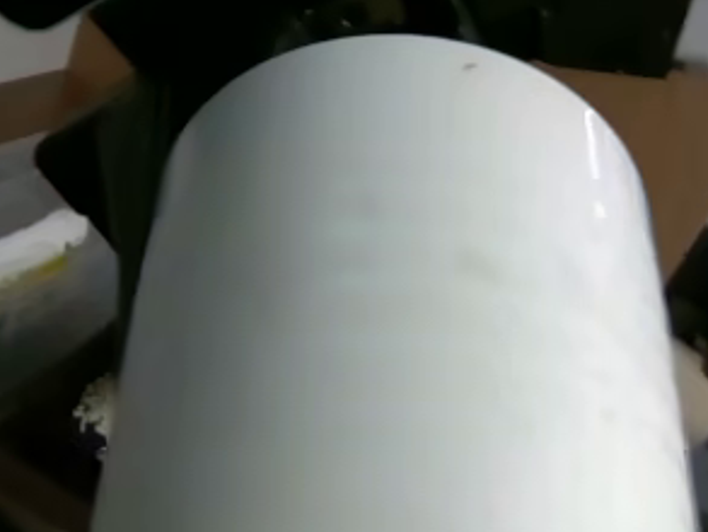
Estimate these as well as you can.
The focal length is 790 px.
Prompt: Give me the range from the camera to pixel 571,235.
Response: 83 mm

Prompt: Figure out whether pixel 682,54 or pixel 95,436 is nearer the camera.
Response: Pixel 682,54

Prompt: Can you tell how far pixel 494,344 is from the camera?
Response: 72 mm

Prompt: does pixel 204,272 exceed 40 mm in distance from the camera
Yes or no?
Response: Yes

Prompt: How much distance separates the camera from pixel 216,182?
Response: 89 mm

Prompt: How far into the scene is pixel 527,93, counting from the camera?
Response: 92 mm

